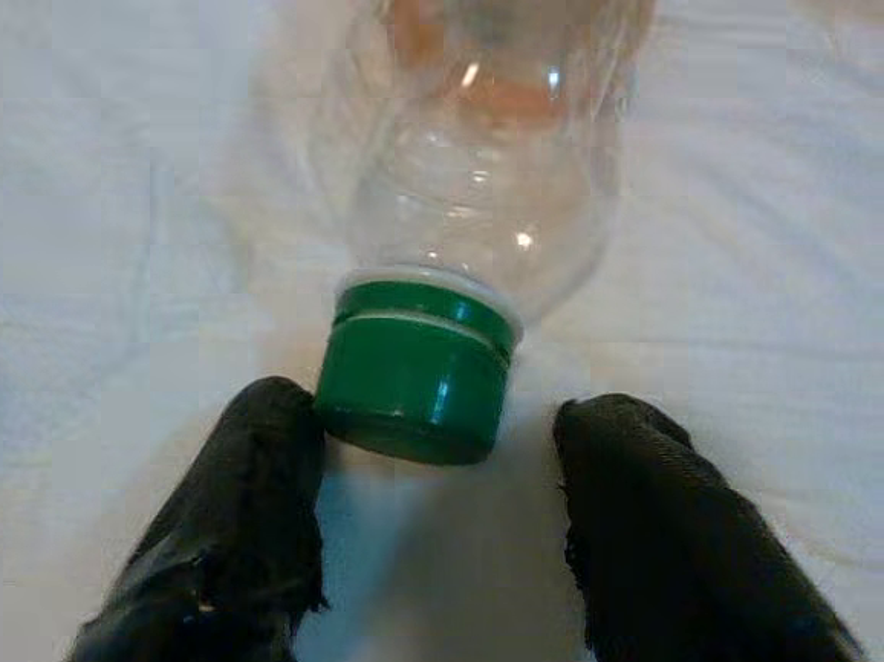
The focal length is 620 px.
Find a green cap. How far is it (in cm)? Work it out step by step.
Pixel: (415, 370)
Opposite edges: (396, 456), (438, 269)
Apparent size = √((438 - 396)² + (456 - 269)²) = 192 px
Real size ≈ 3.1 cm
Depth = focal length × real size / apparent size = 620 × 3.1 / 192 = 10.0 cm
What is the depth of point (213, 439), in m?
0.094
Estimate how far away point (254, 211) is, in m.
0.132
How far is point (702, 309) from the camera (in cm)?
12.3
